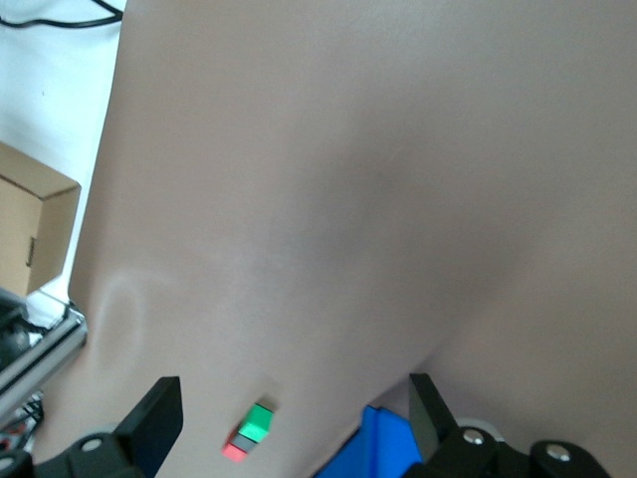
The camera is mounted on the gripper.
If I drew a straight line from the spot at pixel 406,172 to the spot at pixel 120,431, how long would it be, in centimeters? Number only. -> 37.4
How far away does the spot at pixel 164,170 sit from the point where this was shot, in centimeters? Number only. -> 46.8
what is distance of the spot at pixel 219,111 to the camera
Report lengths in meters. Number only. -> 0.427
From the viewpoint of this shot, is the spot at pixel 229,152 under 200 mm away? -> no
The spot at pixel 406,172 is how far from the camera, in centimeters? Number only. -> 42.8
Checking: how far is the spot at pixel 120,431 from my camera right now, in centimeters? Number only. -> 11.4
